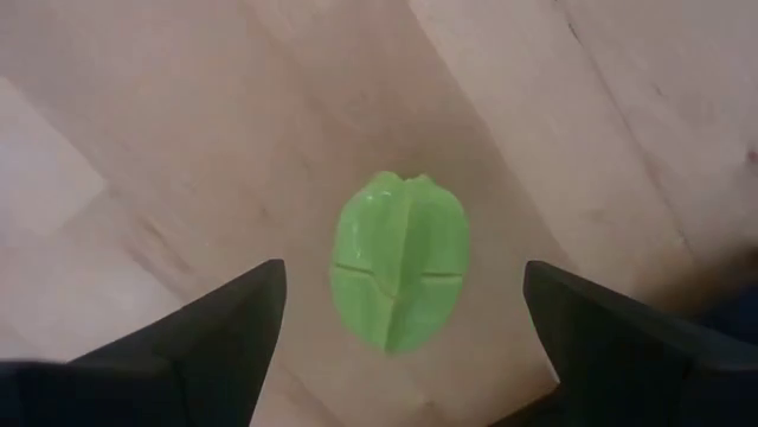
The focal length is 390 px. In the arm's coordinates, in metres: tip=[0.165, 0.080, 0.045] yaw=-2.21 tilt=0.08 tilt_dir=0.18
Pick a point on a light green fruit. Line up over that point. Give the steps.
Light green fruit: at (399, 261)
Where the gripper would land: (412, 249)
Gap right in the image ≈ -0.004 m
Gap up in the image ≈ -0.004 m
Image right, in the arm's axes = (cos(yaw), sin(yaw)) = (cos(-2.21), sin(-2.21)) = (-0.597, -0.803)
Image up, in the arm's axes = (-sin(yaw), cos(yaw)) = (0.803, -0.597)
Move = gap right * image right + gap up * image up = -0.004 * (-0.597, -0.803) + (-0.004) * (0.803, -0.597) = (-0.001, 0.006) m
Target = tip + move = (0.165, 0.080) + (-0.001, 0.006) = (0.164, 0.086) m
Distance to move = sqrt((-0.001)^2 + 0.006^2) = 0.006 m
Already lined up (within 0.02 m)? 0.006 < 0.02, so yes
